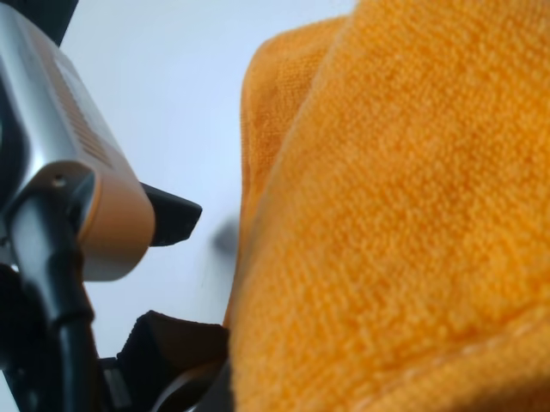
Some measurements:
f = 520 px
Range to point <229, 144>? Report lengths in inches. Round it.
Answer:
9 in.
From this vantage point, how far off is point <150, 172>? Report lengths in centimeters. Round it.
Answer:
28 cm.
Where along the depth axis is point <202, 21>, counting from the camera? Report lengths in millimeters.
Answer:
268 mm.
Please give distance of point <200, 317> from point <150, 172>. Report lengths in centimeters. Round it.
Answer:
9 cm.
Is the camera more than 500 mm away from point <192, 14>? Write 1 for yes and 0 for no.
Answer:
0
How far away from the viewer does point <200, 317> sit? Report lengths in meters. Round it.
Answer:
0.24 m.
